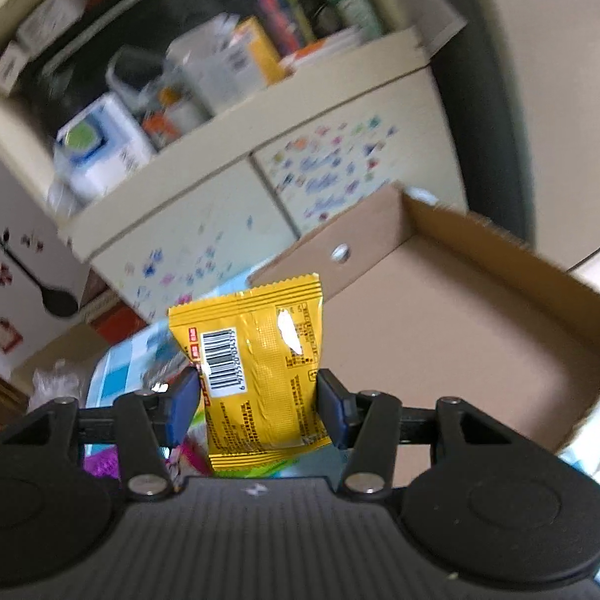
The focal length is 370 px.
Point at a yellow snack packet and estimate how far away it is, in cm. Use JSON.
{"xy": [260, 367], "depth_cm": 12.9}
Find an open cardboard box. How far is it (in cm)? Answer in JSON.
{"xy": [483, 352], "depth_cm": 24.9}
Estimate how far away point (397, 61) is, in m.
0.366
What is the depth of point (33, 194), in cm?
42.1
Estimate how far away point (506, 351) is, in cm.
23.6
